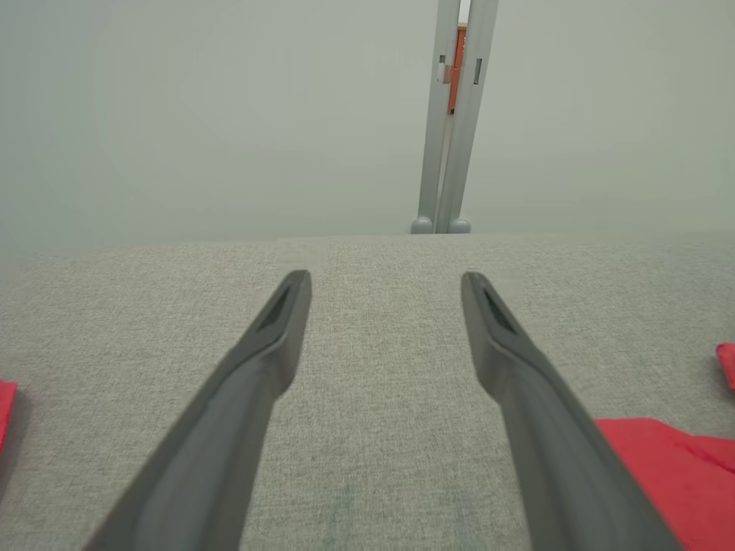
The depth at the point at column 311, row 94 is 21.3 in.
Of the point at column 347, row 247 and the point at column 657, row 91, nearest the camera position is the point at column 347, row 247.
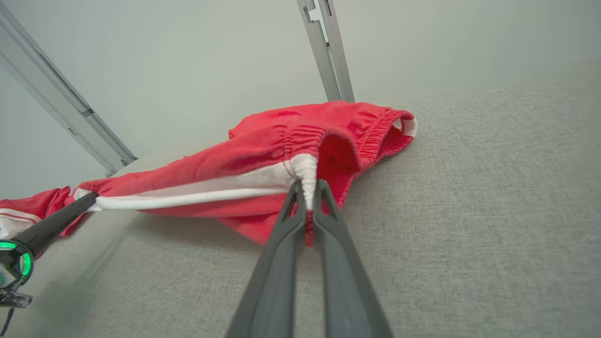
The depth at the point at column 104, row 72 is 31.9 in.
Of the point at column 412, row 19 and the point at column 526, row 133, nearest the camera position is the point at column 526, row 133.
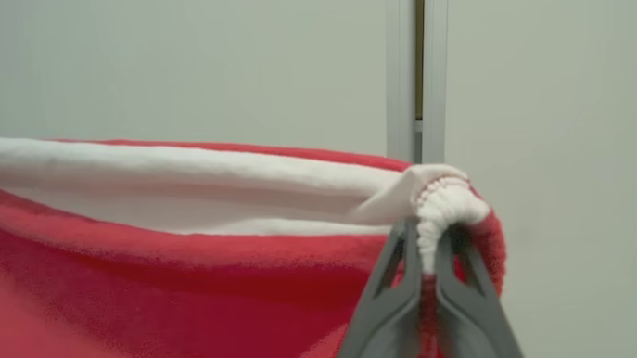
The depth at the point at column 553, row 114 is 20.4 in.
Of the point at column 73, row 97 and the point at column 228, row 98, nearest the camera position is the point at column 228, row 98.
